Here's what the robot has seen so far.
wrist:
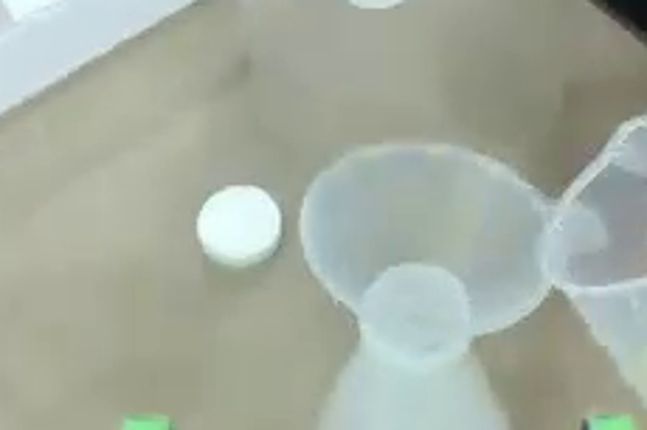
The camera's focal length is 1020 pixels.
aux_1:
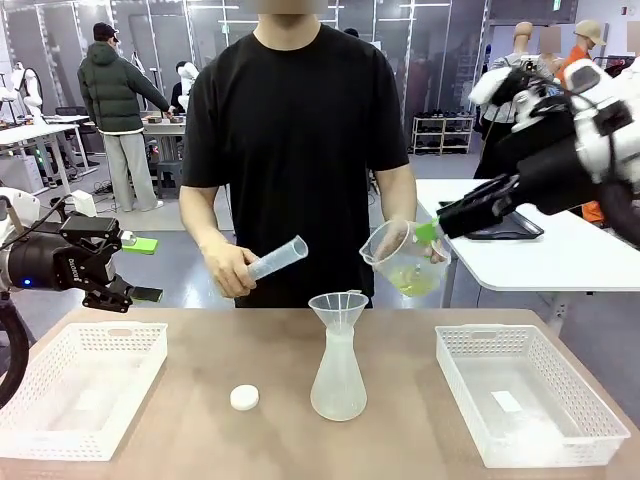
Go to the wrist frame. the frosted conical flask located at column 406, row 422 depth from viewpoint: 48 centimeters
